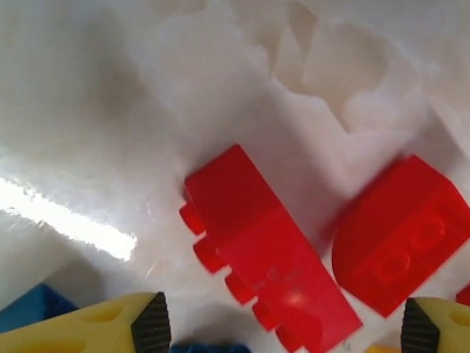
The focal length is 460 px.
Work out how far left or right the long red brick at x=268, y=264 is from the claw. Use cm. Tell me briefly. Answer: About 0.4 centimeters left, I think.
How far away does the long red brick at x=268, y=264 sit from the point where this was shot? Use cm. Answer in a sentence. Answer: It's about 11.3 centimeters away.
